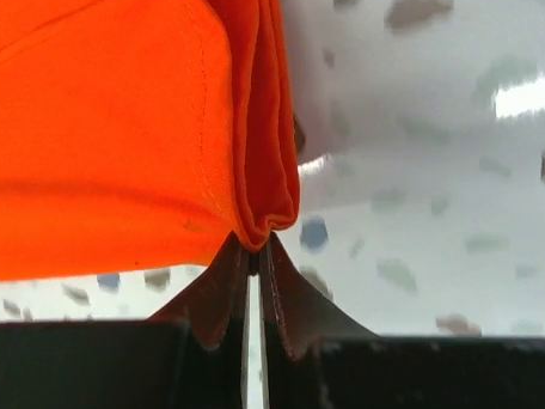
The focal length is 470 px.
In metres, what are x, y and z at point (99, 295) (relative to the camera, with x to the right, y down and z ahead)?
(-0.096, 0.051, 0.261)

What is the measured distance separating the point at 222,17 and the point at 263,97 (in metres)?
0.029

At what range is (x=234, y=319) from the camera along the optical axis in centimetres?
7.9

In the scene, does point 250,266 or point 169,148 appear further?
point 169,148

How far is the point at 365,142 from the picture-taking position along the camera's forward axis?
17.4cm

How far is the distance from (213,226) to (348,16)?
0.092 m

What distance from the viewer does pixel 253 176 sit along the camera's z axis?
0.521ft

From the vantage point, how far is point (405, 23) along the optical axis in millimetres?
151

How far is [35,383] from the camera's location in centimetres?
3.1

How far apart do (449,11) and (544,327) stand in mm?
124

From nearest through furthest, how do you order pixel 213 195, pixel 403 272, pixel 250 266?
1. pixel 250 266
2. pixel 213 195
3. pixel 403 272

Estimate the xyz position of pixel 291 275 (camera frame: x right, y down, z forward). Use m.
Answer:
(0.004, 0.015, 0.103)

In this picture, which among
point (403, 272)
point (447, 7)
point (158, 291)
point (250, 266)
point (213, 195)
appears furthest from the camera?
point (158, 291)

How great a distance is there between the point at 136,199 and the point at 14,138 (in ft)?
0.198

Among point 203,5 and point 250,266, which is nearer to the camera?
point 250,266

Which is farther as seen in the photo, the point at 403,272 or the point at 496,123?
the point at 403,272

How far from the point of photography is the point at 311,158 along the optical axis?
0.602 ft

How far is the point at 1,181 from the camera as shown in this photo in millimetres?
204

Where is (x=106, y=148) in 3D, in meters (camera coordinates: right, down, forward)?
(-0.067, -0.022, 0.186)

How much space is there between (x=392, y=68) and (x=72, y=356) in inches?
5.86

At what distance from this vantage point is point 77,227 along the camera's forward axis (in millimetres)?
204

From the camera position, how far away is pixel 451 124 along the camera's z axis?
16.1 cm

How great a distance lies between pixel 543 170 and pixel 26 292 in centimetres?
27.7
